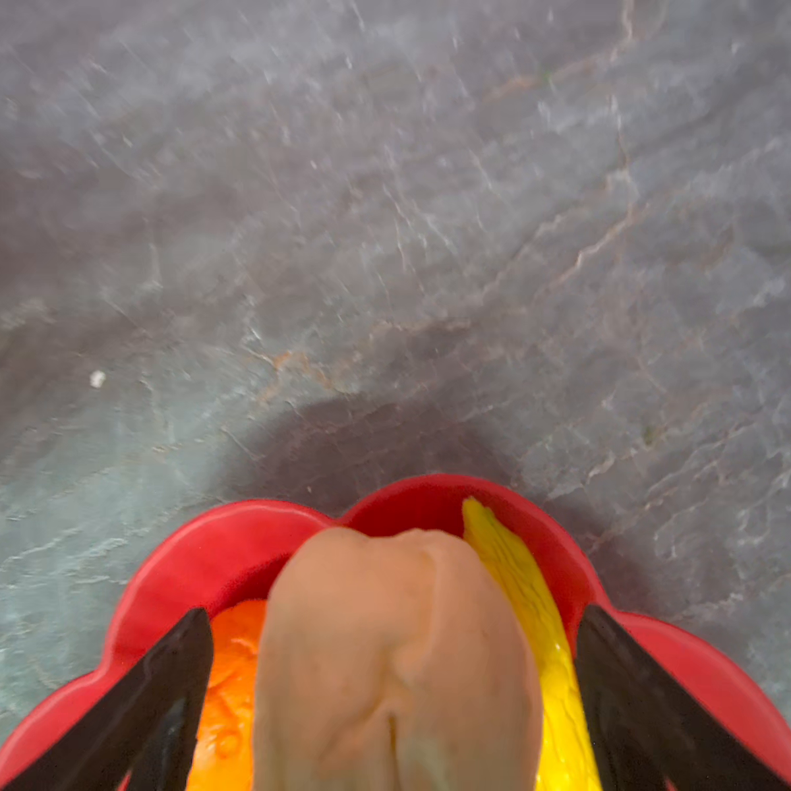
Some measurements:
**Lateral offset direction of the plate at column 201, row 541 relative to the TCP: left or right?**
left

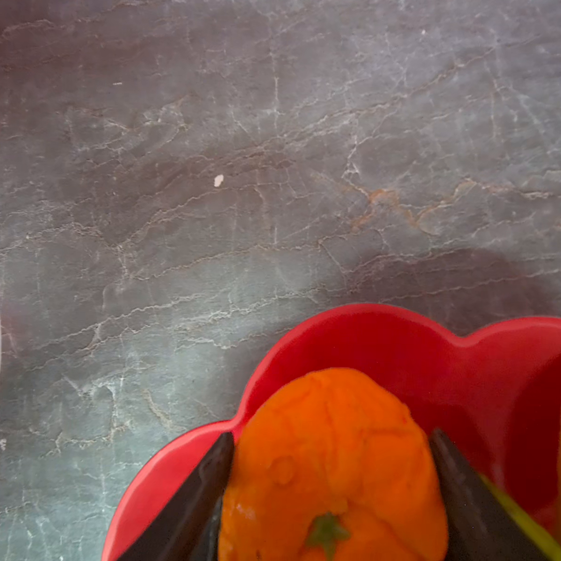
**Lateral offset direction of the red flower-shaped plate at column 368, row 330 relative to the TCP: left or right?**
right

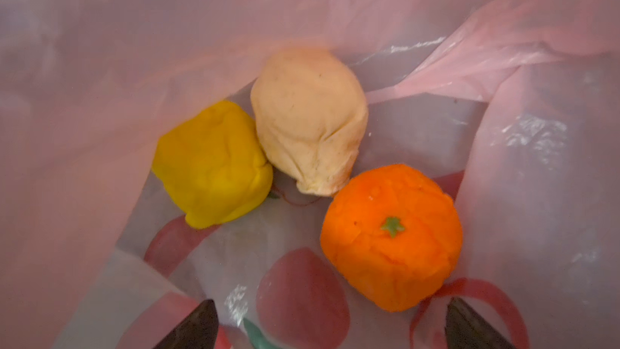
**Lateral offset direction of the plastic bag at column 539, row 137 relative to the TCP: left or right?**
right

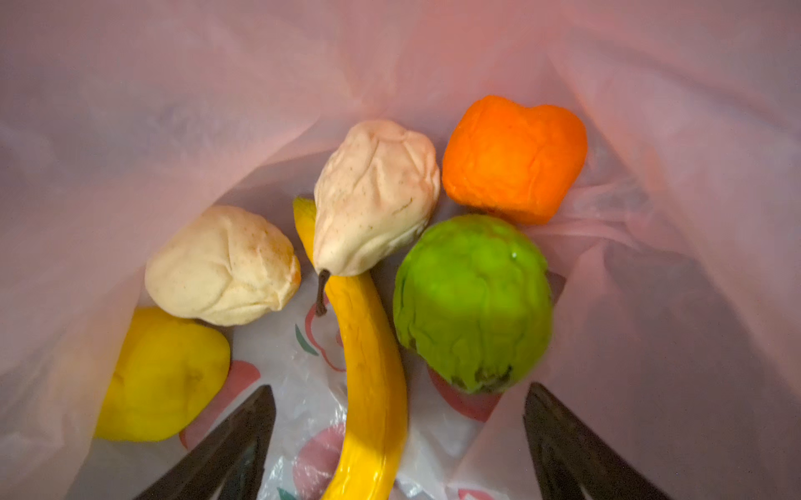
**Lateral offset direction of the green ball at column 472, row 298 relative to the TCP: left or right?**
right

